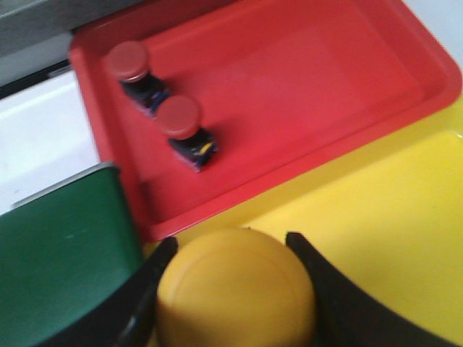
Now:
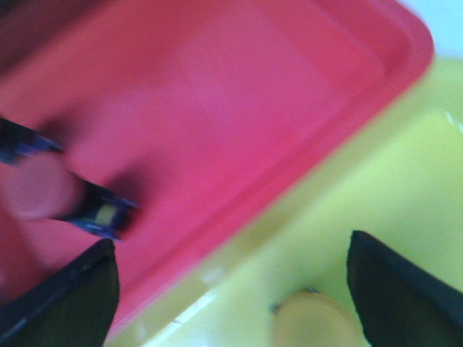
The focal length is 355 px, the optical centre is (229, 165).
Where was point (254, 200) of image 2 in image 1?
[308, 159]
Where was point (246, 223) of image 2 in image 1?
[300, 173]
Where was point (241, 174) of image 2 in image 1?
[297, 144]
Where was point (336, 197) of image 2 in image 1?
[363, 173]
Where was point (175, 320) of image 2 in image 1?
hidden
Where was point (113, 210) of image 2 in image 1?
[207, 148]
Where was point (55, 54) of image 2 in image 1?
[170, 31]
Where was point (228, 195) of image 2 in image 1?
[284, 157]
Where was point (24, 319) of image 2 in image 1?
on the gripper
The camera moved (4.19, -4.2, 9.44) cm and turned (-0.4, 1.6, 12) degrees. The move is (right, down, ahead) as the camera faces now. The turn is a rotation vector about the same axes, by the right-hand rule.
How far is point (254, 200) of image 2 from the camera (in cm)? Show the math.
In image 1: (308, 159)
Lens distortion: small
With the camera's turn undone = (308, 159) rotated by (0.4, -1.6, -12) degrees = (295, 141)
Parallax in y = 141 - 200 = -59 px
Pixels from centre = 141 - 165 = -24 px
Depth = (focal length · move down - pixels from centre · move ahead) / parallax = (355 · (-4.2) - (-24) · 9.44) / (-59) = (-1491 - (-226.56)) / (-59) = -1264.44 / (-59) = 21.4 cm
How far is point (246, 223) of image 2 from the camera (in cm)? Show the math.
In image 1: (300, 173)
Lens distortion: small
With the camera's turn undone = (300, 173) rotated by (0.4, -1.6, -12) degrees = (290, 157)
Parallax in y = 157 - 223 = -66 px
Pixels from centre = 157 - 165 = -8 px
Depth = (focal length · move down - pixels from centre · move ahead) / parallax = (355 · (-4.2) - (-8) · 9.44) / (-66) = (-1491 - (-75.52)) / (-66) = -1415.48 / (-66) = 21.4 cm
